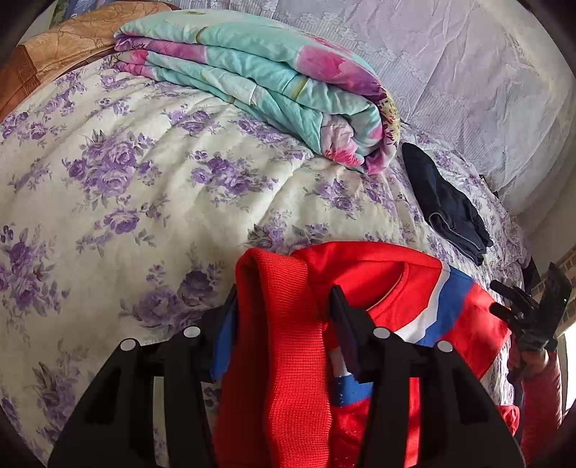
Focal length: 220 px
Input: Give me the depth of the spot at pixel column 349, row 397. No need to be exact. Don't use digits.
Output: eighty-one millimetres
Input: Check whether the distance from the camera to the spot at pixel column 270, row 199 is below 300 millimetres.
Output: yes
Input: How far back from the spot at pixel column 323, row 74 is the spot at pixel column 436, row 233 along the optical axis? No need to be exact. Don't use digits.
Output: one hundred twenty-six millimetres
